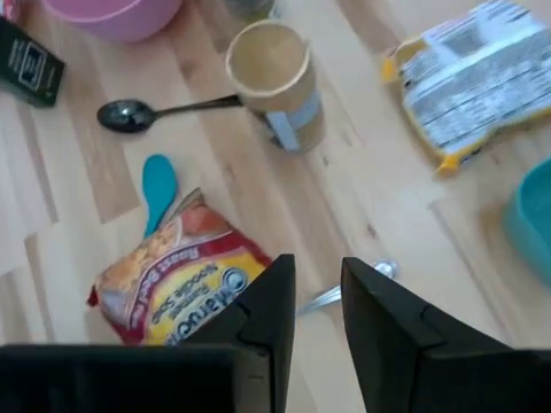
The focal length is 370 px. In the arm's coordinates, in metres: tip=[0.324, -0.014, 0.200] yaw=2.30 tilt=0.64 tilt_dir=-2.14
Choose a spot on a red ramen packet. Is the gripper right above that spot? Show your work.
Red ramen packet: pixel (181, 277)
Where the gripper would land: (349, 294)
Gap right in the image ≈ -0.127 m
Gap up in the image ≈ 0.012 m
Image right, in the arm's axes = (cos(yaw), sin(yaw)) = (cos(2.30), sin(2.30)) = (-0.666, 0.746)
Image up, in the arm's axes = (-sin(yaw), cos(yaw)) = (-0.746, -0.666)
Move = gap right × image right + gap up × image up = -0.127 × (-0.666, 0.746) + 0.012 × (-0.746, -0.666) = (0.076, -0.103) m
Target = tip + move = (0.324, -0.014) + (0.076, -0.103) = (0.400, -0.117) m
Length of the move = √(0.076² + (-0.103)²) = 0.128 m
Lined up (within 0.02 m)? 0.128 ≥ 0.02, so no
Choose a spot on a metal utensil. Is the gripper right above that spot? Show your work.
Metal utensil: pixel (328, 297)
Where the gripper would land: (349, 294)
Gap right in the image ≈ -0.017 m
Gap up in the image ≈ -0.002 m
Image right, in the arm's axes = (cos(yaw), sin(yaw)) = (cos(2.30), sin(2.30)) = (-0.666, 0.746)
Image up, in the arm's axes = (-sin(yaw), cos(yaw)) = (-0.746, -0.666)
Move = gap right × image right + gap up × image up = -0.017 × (-0.666, 0.746) + (-0.002) × (-0.746, -0.666) = (0.013, -0.011) m
Target = tip + move = (0.324, -0.014) + (0.013, -0.011) = (0.337, -0.025) m
Length of the move = √(0.013² + (-0.011)²) = 0.017 m
Lined up (within 0.02 m)? 0.017 < 0.02, so yes
